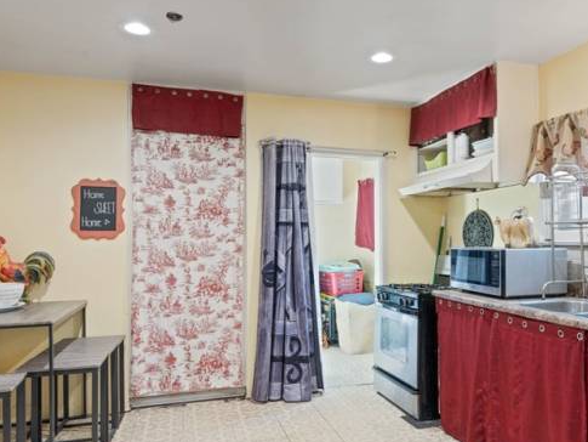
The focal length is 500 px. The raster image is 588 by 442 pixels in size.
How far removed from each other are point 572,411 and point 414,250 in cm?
245

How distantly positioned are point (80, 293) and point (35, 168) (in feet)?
3.08

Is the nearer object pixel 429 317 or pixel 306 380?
pixel 429 317

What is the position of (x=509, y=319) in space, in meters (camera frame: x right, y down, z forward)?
(1.11, 0.51, 2.44)

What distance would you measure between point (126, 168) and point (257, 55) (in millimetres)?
1351

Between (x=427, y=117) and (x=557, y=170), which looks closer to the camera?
(x=557, y=170)

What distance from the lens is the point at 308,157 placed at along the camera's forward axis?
160 inches

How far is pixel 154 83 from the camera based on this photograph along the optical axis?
12.8ft

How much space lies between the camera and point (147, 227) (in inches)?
153

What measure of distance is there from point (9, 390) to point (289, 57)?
2.41m

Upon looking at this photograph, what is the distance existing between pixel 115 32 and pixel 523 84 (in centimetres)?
256

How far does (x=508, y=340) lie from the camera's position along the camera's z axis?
8.01 feet

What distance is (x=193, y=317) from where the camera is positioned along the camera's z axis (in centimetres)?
392

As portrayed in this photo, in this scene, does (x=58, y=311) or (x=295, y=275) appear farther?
(x=295, y=275)

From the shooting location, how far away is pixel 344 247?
648cm

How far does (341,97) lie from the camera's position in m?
4.15

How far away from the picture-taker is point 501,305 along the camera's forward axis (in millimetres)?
2509

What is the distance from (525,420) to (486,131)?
2.07 metres

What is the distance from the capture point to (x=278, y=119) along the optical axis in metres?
4.14

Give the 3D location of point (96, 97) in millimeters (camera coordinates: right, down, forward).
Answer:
(-1434, -898, 3845)

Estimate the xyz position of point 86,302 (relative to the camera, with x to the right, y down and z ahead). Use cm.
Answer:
(-146, 59, 369)
